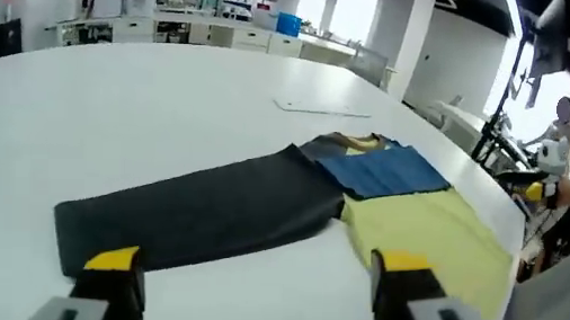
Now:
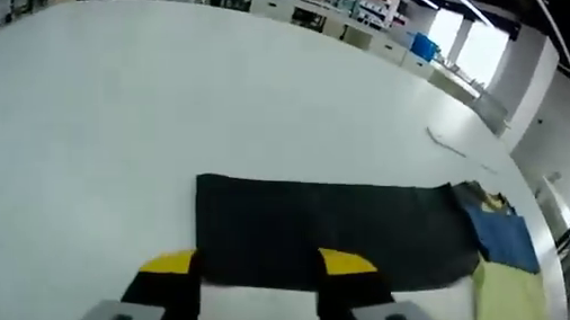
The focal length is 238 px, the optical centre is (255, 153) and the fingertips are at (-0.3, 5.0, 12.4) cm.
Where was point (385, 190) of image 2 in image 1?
[221, 170]
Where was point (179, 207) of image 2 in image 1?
[47, 234]
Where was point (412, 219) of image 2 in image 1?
[250, 186]
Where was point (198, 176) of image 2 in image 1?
[55, 207]
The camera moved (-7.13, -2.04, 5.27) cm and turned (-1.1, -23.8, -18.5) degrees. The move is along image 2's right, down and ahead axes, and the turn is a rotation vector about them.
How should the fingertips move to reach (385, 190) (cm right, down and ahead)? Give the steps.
Match in image 1: (221, 170)
Lens distortion: too large to triangulate
Estimated depth ≈ 22.7 cm
Right of the camera ≈ 14.0 cm
Down from the camera ≈ 4.1 cm
From the fingertips = (right, down, depth) − fingertips = (14.0, 4.1, 22.7) − (-0.3, 5.0, 12.4) = (14.3, -0.9, 10.3) cm
If I closed now, would that point be between the fingertips? no
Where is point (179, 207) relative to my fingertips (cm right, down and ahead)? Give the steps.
Match in image 1: (47, 234)
Lens distortion: large, but it has little effect on this depth
With the camera's turn undone = (47, 234) rotated by (1.1, 23.8, 18.5) degrees = (170, 171)
Parallax in y = 171 − 207 = -36 px
Pixels from centre = 171 − 153 = 18 px
Depth = (focal length × move down − pixels from centre × move ahead) ÷ parallax = (238 × (-2.04) − 18 × 5.27) ÷ (-36) = (-485.52 − 94.86) ÷ (-36) = -580.38 ÷ (-36) = 16.1 cm
Right of the camera ≈ -5.4 cm
Down from the camera ≈ 3.9 cm
From the fingertips = (right, down, depth) − fingertips = (-5.4, 3.9, 16.1) − (-0.3, 5.0, 12.4) = (-5.1, -1.1, 3.7) cm
If I closed now, would that point be between the fingertips? no
